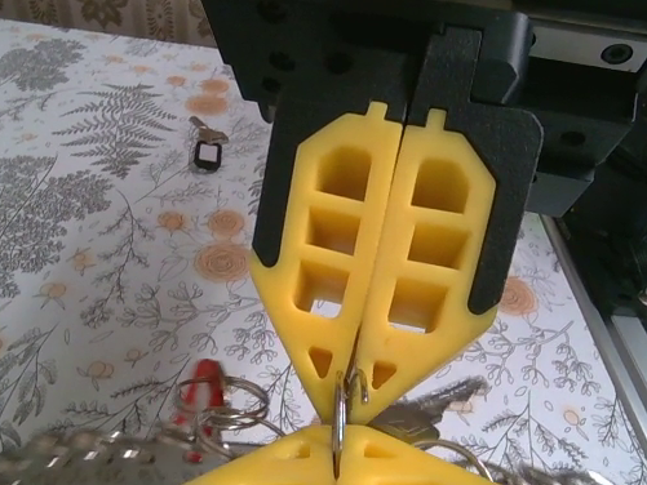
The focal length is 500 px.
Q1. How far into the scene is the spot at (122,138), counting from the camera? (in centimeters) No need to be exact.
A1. About 44 cm.

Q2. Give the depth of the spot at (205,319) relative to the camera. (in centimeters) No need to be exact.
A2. About 31 cm.

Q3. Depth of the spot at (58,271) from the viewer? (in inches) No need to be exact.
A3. About 13 in.

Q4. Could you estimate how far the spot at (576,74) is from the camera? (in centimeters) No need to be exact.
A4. About 12 cm.

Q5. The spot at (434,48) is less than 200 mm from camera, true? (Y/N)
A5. Y.

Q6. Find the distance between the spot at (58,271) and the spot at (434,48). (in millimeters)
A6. About 296 mm.

